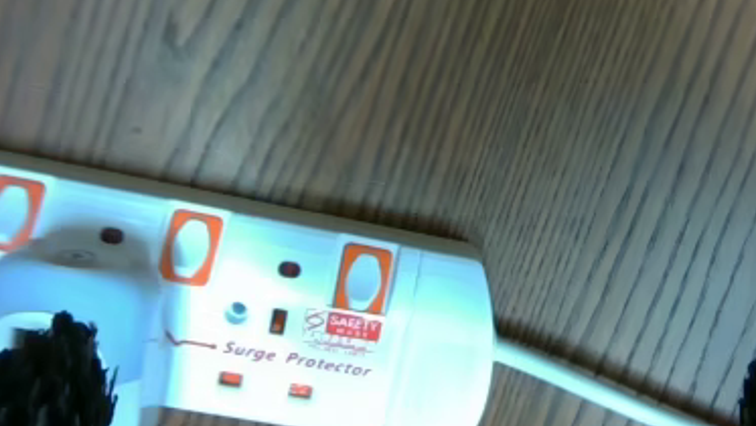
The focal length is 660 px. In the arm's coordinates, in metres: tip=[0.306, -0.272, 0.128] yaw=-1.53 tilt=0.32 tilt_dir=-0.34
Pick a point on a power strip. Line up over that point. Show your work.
Power strip: at (290, 317)
Where the gripper would land: (398, 167)
Gap right in the image: about -0.036 m
Gap up in the image: about -0.043 m
Image right, in the arm's axes = (cos(yaw), sin(yaw)) = (cos(-1.53), sin(-1.53)) = (0.041, -0.999)
Image up, in the arm's axes = (-sin(yaw), cos(yaw)) = (0.999, 0.041)
Move = gap right * image right + gap up * image up = -0.036 * (0.041, -0.999) + (-0.043) * (0.999, 0.041) = (-0.044, 0.034) m
Goal = tip + move = (0.306, -0.272) + (-0.044, 0.034) = (0.262, -0.238) m
Distance to move = sqrt((-0.044)^2 + 0.034^2) = 0.056 m
Lined up to begin with (within 0.02 m)? 0.056 >= 0.02, so no
